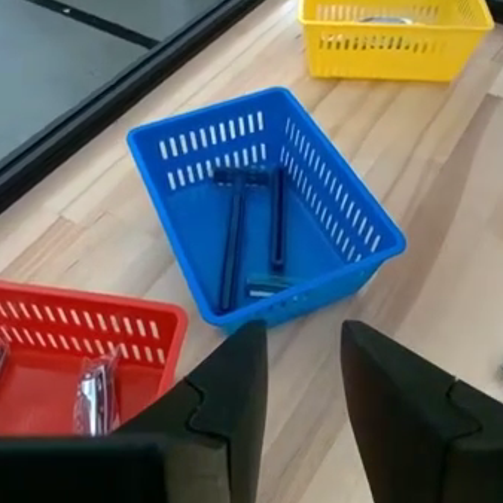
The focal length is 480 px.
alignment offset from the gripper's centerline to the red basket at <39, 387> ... 13.5cm to the left, 10.1cm down
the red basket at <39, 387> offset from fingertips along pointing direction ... 13.0cm
